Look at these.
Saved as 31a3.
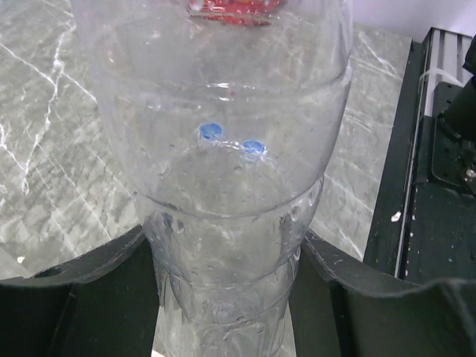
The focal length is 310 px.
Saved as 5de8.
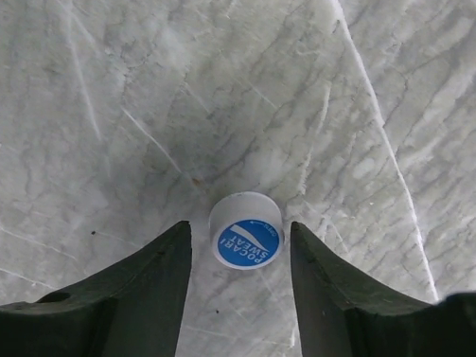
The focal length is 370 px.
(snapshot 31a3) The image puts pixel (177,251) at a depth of 10.8 centimetres.
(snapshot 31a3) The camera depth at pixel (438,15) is 54.1 centimetres.
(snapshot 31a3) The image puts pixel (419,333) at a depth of 4.1 centimetres.
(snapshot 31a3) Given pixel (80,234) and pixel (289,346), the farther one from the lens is pixel (80,234).
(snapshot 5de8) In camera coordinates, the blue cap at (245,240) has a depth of 14.2 centimetres.
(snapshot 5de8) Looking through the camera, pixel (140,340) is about 8.2 centimetres away.
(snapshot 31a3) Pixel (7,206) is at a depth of 27.3 centimetres.
